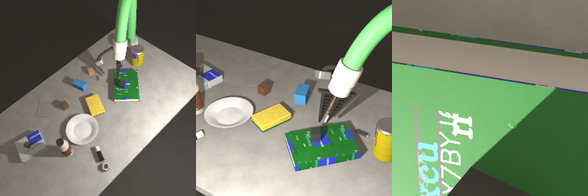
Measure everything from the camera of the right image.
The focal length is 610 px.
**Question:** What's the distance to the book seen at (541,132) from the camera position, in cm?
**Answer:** 15.3 centimeters

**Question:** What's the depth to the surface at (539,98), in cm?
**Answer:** 15.0 centimeters

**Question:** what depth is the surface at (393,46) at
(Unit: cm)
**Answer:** 17.8 centimeters

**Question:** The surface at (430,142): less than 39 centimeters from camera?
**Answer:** yes

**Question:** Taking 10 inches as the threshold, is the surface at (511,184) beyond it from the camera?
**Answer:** no

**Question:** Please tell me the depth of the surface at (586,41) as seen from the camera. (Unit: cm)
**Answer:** 16.8 centimeters

